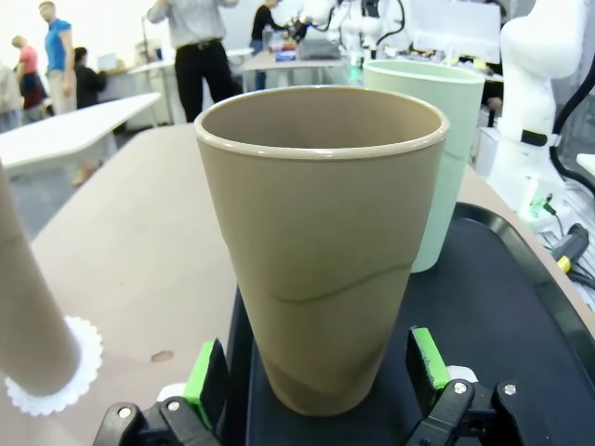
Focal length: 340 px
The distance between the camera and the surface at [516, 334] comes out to 8 inches.
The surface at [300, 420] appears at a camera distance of 7 inches.
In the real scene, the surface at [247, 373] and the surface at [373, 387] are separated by 3 inches, point to point.
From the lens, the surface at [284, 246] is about 4 inches away.
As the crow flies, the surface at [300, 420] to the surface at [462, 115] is 8 inches.
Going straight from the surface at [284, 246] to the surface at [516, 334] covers 8 inches.
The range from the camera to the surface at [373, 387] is 7 inches.
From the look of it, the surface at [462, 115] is 7 inches from the camera.
